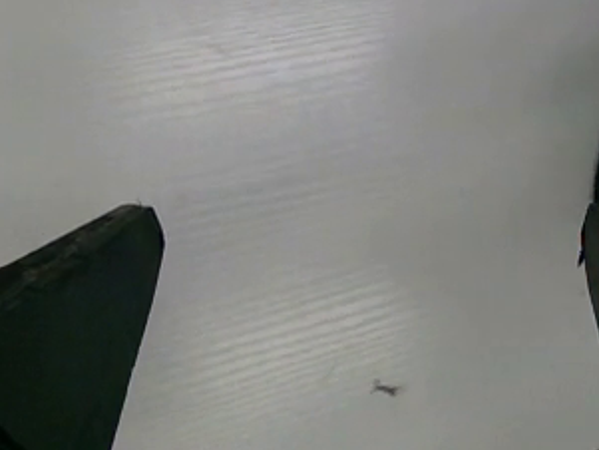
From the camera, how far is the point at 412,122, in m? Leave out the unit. 0.340
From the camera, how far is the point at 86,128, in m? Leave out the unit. 0.292
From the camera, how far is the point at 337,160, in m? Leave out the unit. 0.328
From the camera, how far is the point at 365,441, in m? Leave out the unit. 0.339
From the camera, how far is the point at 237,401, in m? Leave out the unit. 0.318
